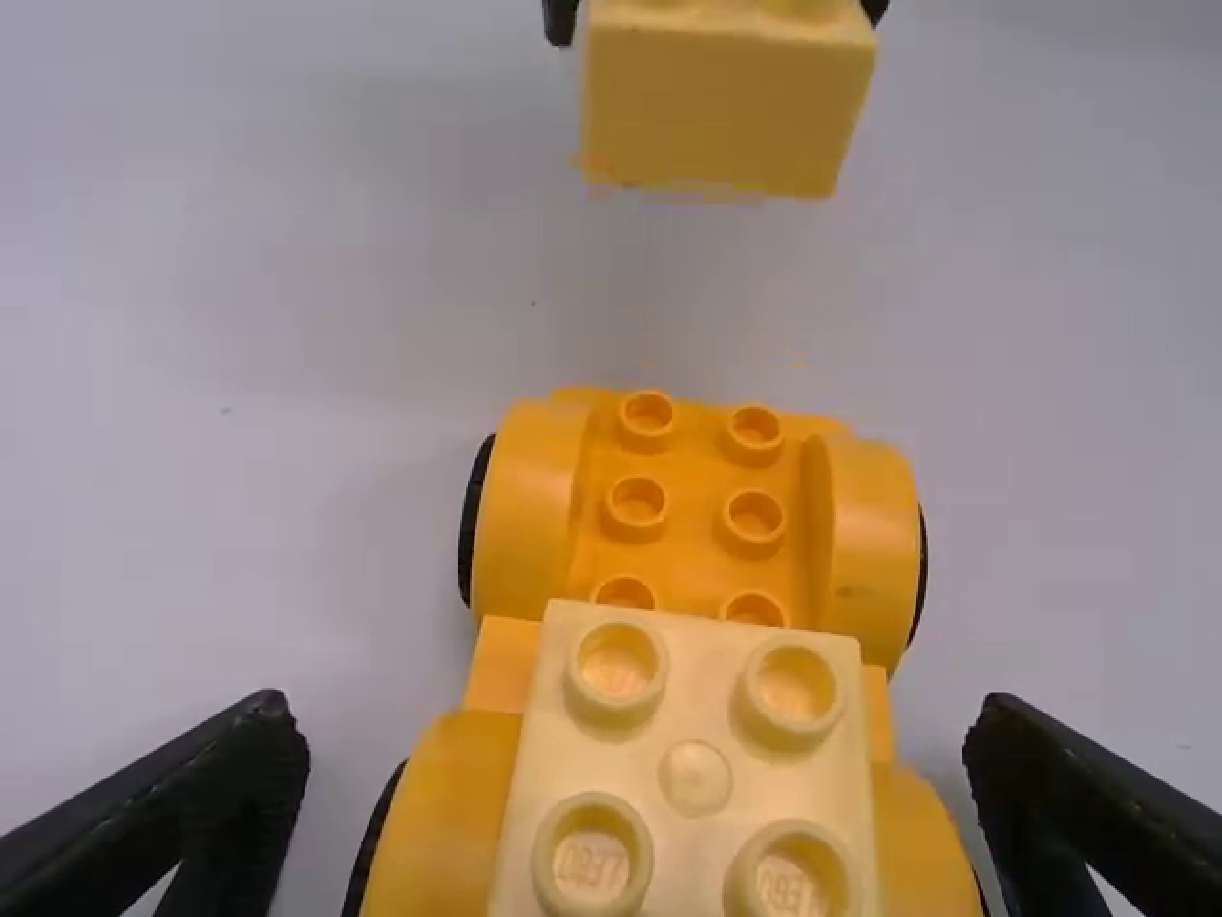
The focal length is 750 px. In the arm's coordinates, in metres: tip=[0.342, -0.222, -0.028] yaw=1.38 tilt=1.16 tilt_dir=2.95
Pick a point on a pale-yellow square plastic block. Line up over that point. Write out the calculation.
Pale-yellow square plastic block: at (694, 765)
Spot straight below the gripper: (631, 736)
Error right in the image: about 0.006 m
Error up in the image: about -0.013 m
Image right, in the arm's axes = (cos(yaw), sin(yaw)) = (cos(1.38), sin(1.38)) = (0.190, 0.982)
Image up, in the arm's axes = (-sin(yaw), cos(yaw)) = (-0.982, 0.190)
Move = error right * image right + error up * image up = 0.006 * (0.190, 0.982) + (-0.013) * (-0.982, 0.190) = (0.014, 0.003) m
Target = tip + move = (0.342, -0.222) + (0.014, 0.003) = (0.356, -0.219) m
Distance to move = sqrt(0.014^2 + 0.003^2) = 0.014 m
Lined up before the move (within 0.02 m)? 0.014 < 0.02, so yes
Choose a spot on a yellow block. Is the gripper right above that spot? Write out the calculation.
Yellow block: at (753, 514)
Spot straight below the gripper: (631, 736)
Error right in the image: about 0.018 m
Error up in the image: about 0.028 m
Image right, in the arm's axes = (cos(yaw), sin(yaw)) = (cos(1.38), sin(1.38)) = (0.190, 0.982)
Image up, in the arm's axes = (-sin(yaw), cos(yaw)) = (-0.982, 0.190)
Move = error right * image right + error up * image up = 0.018 * (0.190, 0.982) + 0.028 * (-0.982, 0.190) = (-0.024, 0.023) m
Target = tip + move = (0.342, -0.222) + (-0.024, 0.023) = (0.318, -0.199) m
Distance to move = sqrt((-0.024)^2 + 0.023^2) = 0.033 m
Lined up (within 0.02 m)? 0.033 >= 0.02, so no
